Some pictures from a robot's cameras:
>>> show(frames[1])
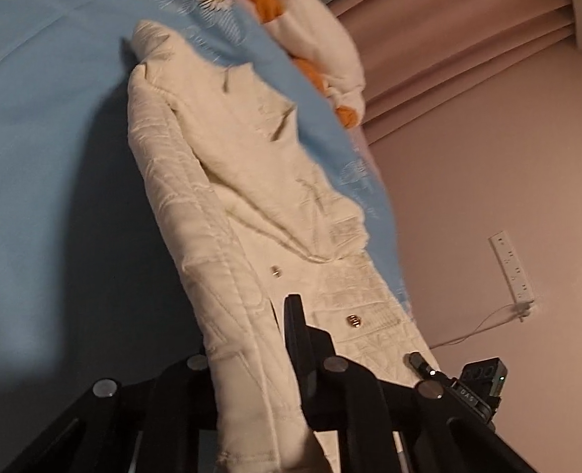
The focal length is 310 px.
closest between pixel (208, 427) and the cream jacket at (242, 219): Pixel (208, 427)
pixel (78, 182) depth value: 0.188 m
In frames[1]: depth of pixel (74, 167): 0.188 m
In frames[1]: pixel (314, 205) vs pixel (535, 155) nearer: Pixel (314, 205)
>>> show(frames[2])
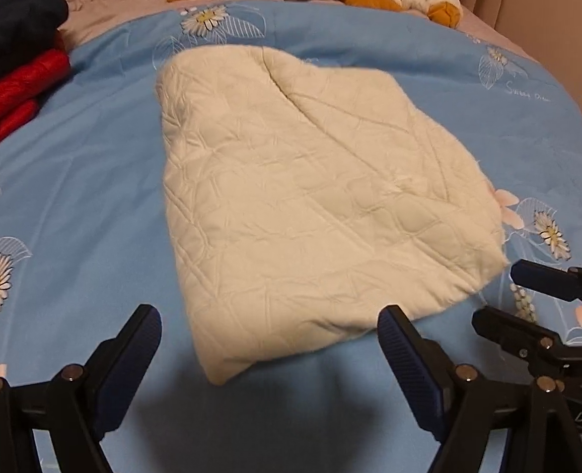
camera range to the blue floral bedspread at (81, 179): 0.273 m
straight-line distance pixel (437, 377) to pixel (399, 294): 0.095 m
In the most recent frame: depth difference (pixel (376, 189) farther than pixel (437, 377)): 0.122 m
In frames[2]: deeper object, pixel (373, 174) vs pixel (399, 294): Pixel (373, 174)
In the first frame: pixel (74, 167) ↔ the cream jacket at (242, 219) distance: 0.192 m
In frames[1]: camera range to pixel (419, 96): 1.550 m
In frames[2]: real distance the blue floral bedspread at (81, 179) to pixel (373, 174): 0.290 m
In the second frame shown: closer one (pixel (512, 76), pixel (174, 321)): Pixel (174, 321)
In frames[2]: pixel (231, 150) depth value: 0.199 m
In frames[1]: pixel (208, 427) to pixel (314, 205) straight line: 0.433 m
